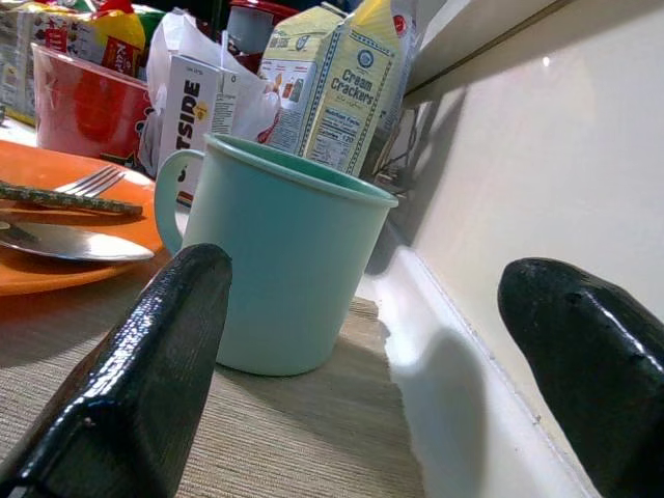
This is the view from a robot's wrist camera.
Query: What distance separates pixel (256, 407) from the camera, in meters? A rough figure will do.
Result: 0.14 meters
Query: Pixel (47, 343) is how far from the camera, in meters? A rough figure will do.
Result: 0.14 meters
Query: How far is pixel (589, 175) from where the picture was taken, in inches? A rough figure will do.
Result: 6 inches
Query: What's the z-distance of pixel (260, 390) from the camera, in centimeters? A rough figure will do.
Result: 15 centimeters
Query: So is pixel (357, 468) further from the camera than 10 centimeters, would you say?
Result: yes
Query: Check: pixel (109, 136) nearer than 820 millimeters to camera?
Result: yes
